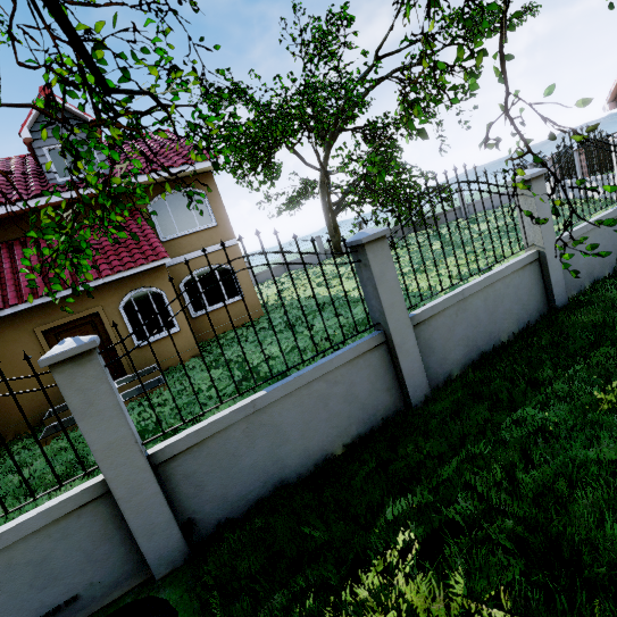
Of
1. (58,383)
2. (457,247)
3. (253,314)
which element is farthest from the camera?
(457,247)

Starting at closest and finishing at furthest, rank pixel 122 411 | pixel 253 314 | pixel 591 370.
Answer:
pixel 122 411 < pixel 591 370 < pixel 253 314

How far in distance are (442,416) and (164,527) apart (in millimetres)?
3548

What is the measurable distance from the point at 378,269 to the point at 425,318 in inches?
45.9

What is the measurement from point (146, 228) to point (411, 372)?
10.2m

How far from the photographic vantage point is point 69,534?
3.36 metres

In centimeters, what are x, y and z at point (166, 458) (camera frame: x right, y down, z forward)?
(-150, 158, 375)

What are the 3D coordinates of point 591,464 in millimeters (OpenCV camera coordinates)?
(2402, 1328, 3154)

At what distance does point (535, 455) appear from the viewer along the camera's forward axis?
3538 mm

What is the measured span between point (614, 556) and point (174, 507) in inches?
148

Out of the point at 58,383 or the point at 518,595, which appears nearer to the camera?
the point at 518,595

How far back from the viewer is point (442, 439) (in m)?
4.22

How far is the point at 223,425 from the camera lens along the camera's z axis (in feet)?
13.2

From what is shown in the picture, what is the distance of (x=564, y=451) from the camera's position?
135 inches

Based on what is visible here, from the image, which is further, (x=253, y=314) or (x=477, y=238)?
(x=477, y=238)

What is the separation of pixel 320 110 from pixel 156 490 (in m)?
19.0

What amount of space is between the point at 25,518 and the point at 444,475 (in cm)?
397

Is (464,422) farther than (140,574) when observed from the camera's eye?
Yes

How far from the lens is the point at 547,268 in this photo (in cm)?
666

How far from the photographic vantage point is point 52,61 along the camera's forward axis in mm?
3791

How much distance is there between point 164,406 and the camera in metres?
7.90

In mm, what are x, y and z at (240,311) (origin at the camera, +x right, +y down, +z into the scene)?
(-2774, 150, 14601)

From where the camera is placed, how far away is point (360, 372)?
4.91 m
